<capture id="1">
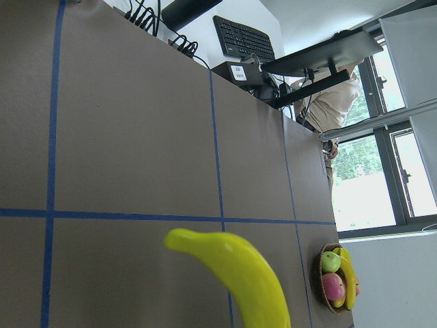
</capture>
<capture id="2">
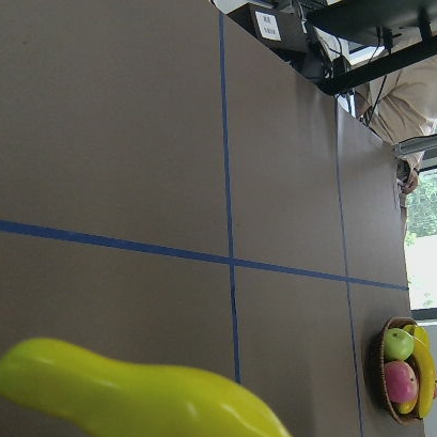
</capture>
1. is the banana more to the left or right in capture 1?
right
